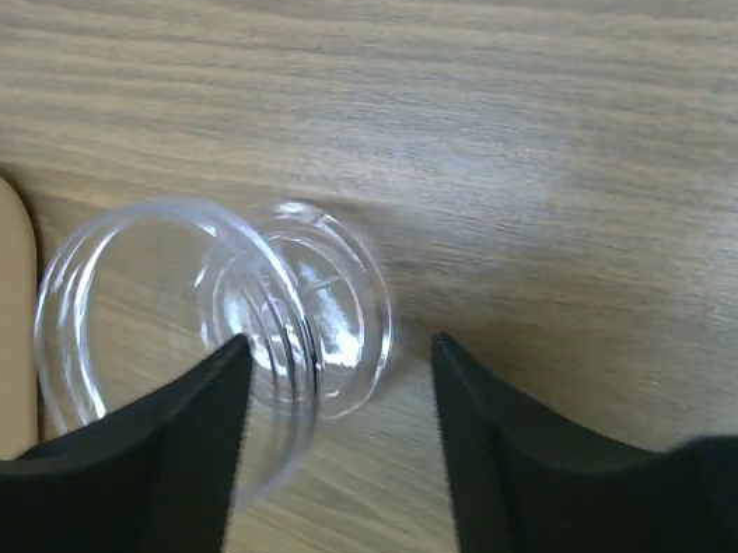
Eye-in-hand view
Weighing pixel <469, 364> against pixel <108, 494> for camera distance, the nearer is pixel <108, 494>.
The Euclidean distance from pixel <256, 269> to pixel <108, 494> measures 12.5 cm.
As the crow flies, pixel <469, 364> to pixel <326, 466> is 9.6 cm.
